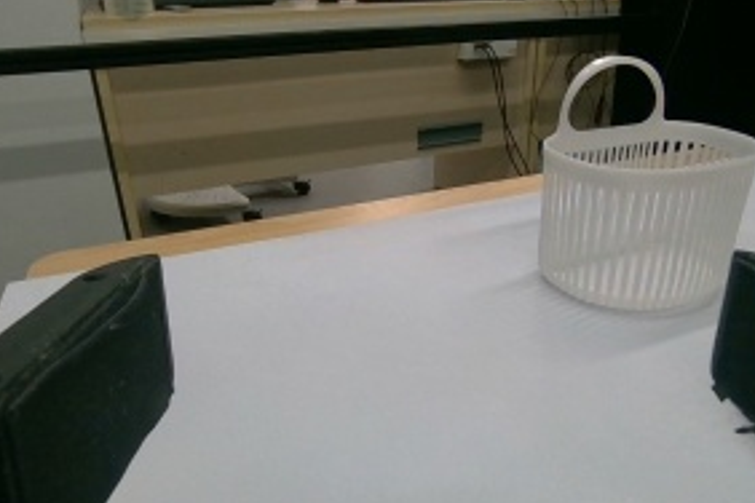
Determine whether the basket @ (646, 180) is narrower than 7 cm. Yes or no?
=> No.
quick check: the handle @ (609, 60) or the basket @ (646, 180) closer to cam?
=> The basket.
